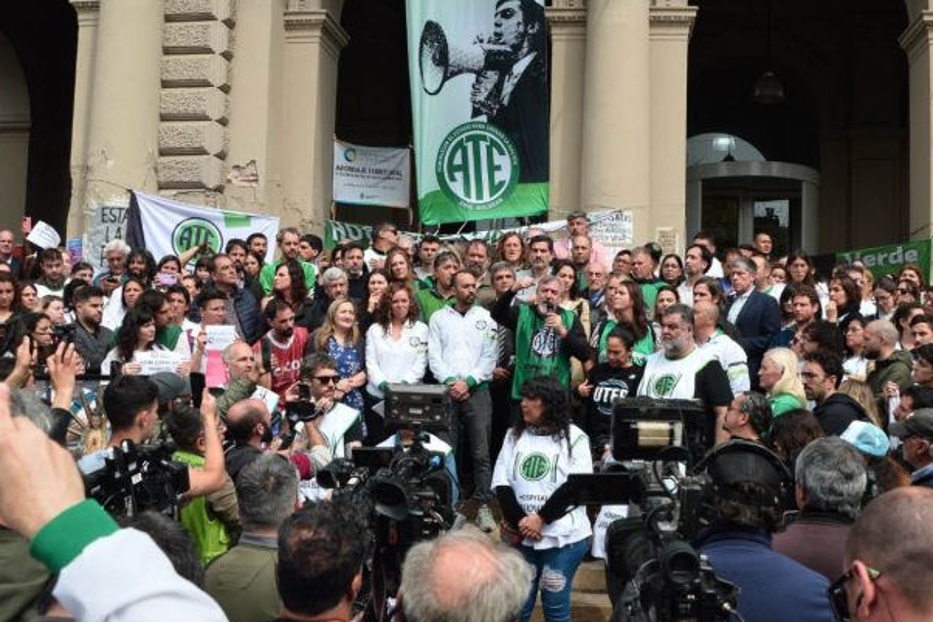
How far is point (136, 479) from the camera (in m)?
4.414
